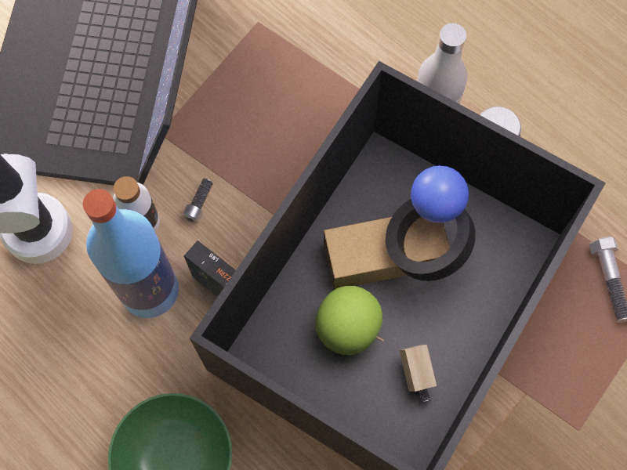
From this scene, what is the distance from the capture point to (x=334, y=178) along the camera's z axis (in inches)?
48.08

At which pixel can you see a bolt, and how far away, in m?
(197, 202), 1.245 m

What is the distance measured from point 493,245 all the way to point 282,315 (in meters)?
0.288

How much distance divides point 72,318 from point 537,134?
48.43 inches

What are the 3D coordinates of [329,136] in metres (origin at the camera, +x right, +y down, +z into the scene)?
(0.019, -0.114, 1.106)

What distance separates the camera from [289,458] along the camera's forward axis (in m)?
1.151

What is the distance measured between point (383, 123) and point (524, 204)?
211 millimetres

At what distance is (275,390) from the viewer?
3.302ft

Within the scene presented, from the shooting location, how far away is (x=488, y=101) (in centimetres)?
211.8

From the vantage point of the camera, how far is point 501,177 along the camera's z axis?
1196mm

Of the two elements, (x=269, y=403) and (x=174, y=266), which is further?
(x=174, y=266)

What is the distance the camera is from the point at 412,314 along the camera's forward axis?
3.956 ft

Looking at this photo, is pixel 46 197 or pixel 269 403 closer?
pixel 269 403

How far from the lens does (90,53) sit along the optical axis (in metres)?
1.327

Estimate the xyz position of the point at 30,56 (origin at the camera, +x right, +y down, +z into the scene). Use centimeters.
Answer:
(-39.4, -24.9, 132.7)

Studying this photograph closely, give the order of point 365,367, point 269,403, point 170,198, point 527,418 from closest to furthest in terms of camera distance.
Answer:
point 269,403, point 365,367, point 170,198, point 527,418

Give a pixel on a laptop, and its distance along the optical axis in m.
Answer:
[92, 84], 1.310 m

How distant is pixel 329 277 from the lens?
1.223 m

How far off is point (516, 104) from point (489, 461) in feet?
2.571
